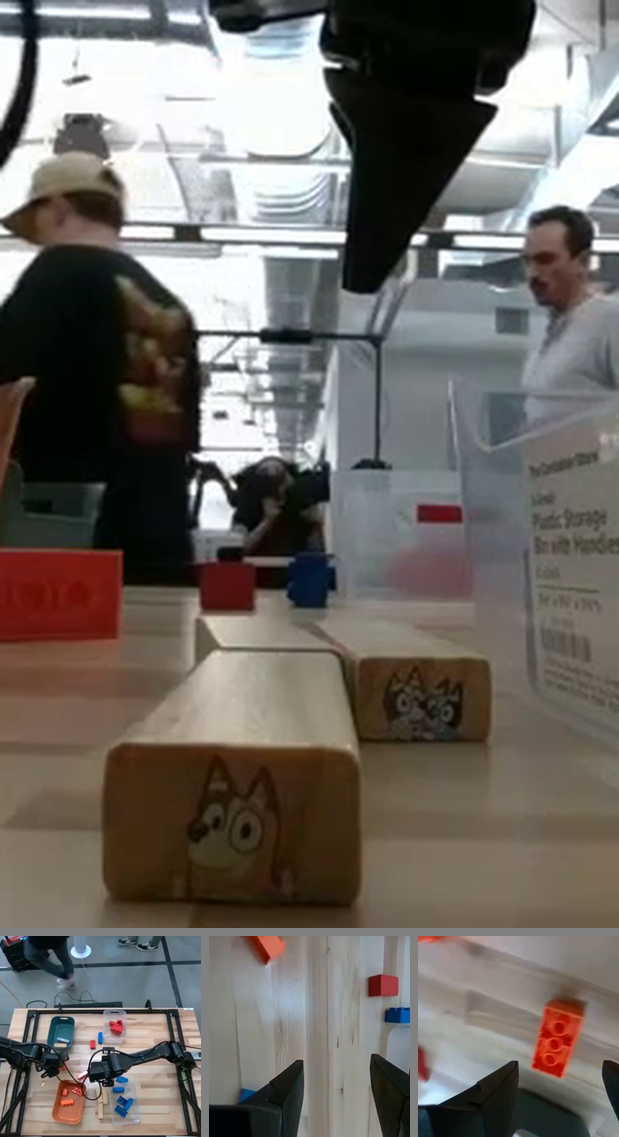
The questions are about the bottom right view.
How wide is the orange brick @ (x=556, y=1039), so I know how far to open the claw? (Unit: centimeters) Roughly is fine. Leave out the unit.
3
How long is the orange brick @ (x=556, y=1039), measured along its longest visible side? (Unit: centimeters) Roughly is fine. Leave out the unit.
7
